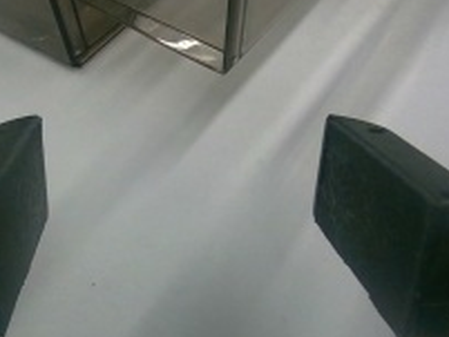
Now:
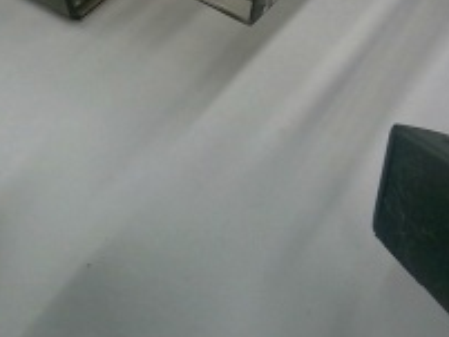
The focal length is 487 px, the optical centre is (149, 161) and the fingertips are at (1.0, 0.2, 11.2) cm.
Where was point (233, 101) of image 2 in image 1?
[215, 137]
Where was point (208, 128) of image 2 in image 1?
[195, 161]
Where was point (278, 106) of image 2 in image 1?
[254, 140]
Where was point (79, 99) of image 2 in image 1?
[81, 138]
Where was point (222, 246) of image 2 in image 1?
[208, 264]
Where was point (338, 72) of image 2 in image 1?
[308, 107]
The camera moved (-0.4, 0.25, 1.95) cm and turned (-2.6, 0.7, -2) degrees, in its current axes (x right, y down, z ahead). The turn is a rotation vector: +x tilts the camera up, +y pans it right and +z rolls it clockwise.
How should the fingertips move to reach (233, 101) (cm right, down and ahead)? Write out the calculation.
Same point in image 1: (215, 137)
Lens distortion: small
Corrected for the turn = (215, 137) rotated by (2.6, -0.7, 2) degrees = (210, 117)
Parallax in x = 210 - 233 = -23 px
Pixels from centre = 210 - 149 = 61 px
Depth = (focal length × move right - pixels from centre × move ahead) / parallax = (487 × (-0.4) - 61 × 1.95) / (-23) = (-194.8 - 118.95) / (-23) = -313.75 / (-23) = 13.6 cm
Right of the camera = (x - centre x) × depth / focal length = (233 - 149) × 13.6 / 487 = 2.3 cm
Down from the camera = (y - centre y) × depth / focal length = (101 - 161) × 13.6 / 487 = -1.7 cm
From the fingertips = (right, down, depth) - fingertips = (2.3, -1.7, 13.6) - (1.0, 0.2, 11.2) = (1.3, -1.9, 2.4) cm
Would the fingertips close on that exact spot? no
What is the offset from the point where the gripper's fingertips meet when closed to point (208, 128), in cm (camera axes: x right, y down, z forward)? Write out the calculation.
Same point in image 1: (195, 161)
Lens distortion: small
Corrected for the turn = (195, 161) rotated by (2.6, -0.7, 2) degrees = (189, 140)
Parallax in x = 189 - 208 = -19 px
Pixels from centre = 189 - 149 = 40 px
Depth = (focal length × move right - pixels from centre × move ahead) / parallax = (487 × (-0.4) - 40 × 1.95) / (-19) = (-194.8 - 78) / (-19) = -272.8 / (-19) = 14.4 cm
Right of the camera = (x - centre x) × depth / focal length = (208 - 149) × 14.4 / 487 = 1.7 cm
Down from the camera = (y - centre y) × depth / focal length = (128 - 161) × 14.4 / 487 = -1.0 cm
From the fingertips = (right, down, depth) - fingertips = (1.7, -1.0, 14.4) - (1.0, 0.2, 11.2) = (0.7, -1.2, 3.2) cm
Would the fingertips close on that exact spot? no
